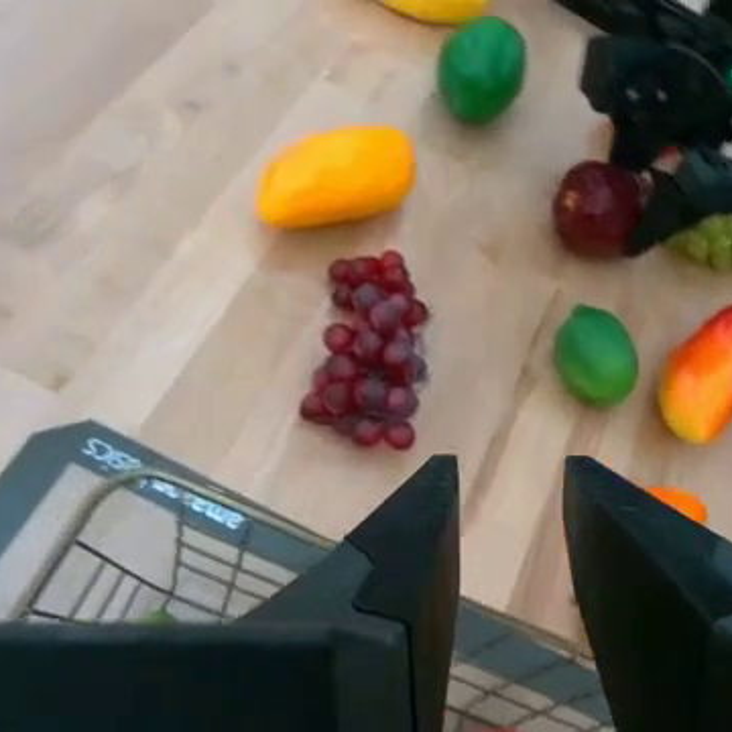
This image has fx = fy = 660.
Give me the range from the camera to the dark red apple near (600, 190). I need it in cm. 46.5 centimeters
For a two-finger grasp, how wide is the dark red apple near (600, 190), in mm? 61 millimeters
